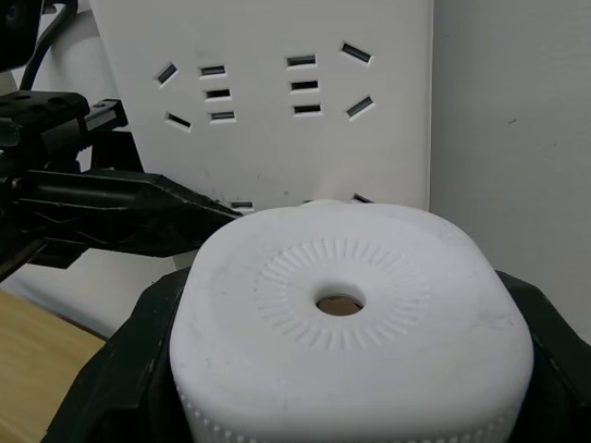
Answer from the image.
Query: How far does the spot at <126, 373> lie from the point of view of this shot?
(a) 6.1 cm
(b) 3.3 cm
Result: a
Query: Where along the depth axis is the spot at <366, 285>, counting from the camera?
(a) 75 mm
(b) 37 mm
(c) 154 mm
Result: a
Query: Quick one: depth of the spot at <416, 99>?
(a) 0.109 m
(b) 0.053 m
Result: a
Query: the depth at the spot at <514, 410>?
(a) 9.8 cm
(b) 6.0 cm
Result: b
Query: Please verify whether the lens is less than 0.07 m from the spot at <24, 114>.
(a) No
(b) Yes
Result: a
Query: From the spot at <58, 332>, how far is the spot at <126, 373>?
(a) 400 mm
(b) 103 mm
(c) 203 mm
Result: a
